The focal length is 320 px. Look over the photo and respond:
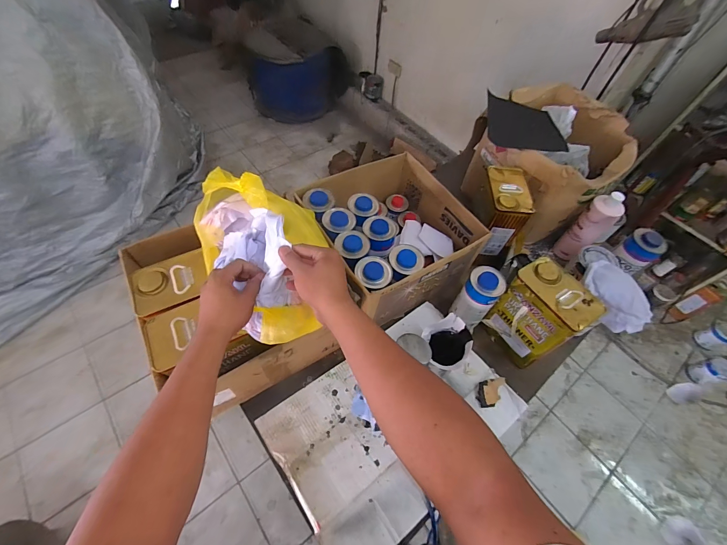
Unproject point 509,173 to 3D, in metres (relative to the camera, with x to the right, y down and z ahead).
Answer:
(0.397, -0.269, 0.882)

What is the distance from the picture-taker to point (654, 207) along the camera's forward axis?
1421 mm

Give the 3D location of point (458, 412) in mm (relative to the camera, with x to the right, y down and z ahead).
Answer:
(92, 136, 315)

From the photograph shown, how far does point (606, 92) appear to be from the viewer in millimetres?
1146

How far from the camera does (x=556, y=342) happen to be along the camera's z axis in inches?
27.54

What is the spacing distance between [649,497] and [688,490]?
170 millimetres

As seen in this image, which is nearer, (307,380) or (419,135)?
(307,380)

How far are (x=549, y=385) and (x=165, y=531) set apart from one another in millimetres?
1676

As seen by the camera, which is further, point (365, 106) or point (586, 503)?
point (365, 106)

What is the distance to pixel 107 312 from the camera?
146.3 centimetres

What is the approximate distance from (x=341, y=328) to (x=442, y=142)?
195.8 centimetres

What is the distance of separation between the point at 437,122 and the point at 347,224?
1560 mm

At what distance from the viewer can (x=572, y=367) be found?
1.613 meters

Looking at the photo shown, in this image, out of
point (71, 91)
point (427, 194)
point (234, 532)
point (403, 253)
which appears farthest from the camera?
point (71, 91)

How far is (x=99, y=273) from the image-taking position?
1.577m

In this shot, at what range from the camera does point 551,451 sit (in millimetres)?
1400

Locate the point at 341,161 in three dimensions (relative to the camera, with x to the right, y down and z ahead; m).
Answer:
(-0.140, -0.715, 2.087)

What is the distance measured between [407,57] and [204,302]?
7.126 feet

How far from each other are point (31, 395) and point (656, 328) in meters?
3.031

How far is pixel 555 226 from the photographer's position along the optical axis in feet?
3.289

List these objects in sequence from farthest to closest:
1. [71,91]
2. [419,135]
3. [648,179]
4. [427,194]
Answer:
[419,135] > [648,179] > [71,91] > [427,194]

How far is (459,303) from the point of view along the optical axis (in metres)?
0.817

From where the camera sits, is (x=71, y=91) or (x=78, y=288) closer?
(x=71, y=91)
